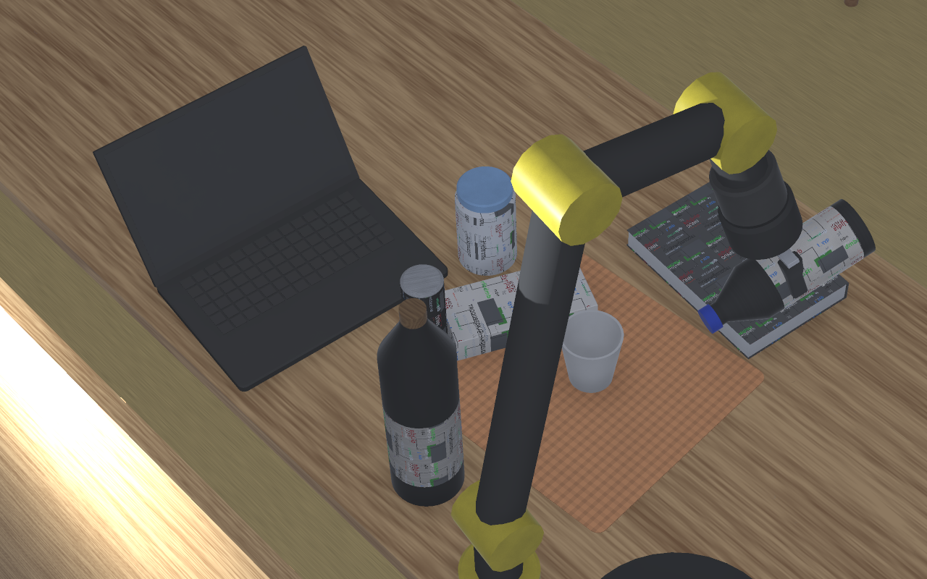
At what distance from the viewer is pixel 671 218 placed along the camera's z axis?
2496 mm

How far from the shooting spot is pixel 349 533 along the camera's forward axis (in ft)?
10.03

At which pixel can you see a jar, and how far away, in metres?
[486,221], 2.397 metres

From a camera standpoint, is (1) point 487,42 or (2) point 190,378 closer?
(1) point 487,42

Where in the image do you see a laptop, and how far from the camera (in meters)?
[260,221], 2.532 meters

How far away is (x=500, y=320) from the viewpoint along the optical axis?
7.828 ft

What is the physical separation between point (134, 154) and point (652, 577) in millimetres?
850

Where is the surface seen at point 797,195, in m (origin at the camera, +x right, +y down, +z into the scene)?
(0.610, -0.173, 3.497)

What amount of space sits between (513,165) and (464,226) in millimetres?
221

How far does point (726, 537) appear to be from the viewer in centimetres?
221.0

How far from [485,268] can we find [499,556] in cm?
51.6

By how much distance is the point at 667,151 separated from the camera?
1.81m

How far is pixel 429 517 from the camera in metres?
2.24

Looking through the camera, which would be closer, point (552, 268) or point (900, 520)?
point (552, 268)

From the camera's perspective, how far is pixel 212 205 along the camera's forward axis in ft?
8.19

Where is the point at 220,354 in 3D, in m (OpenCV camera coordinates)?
(-0.305, 0.082, 2.400)

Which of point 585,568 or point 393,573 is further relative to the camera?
point 393,573

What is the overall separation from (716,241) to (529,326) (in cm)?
68.3

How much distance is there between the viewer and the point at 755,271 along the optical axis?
205.4 cm
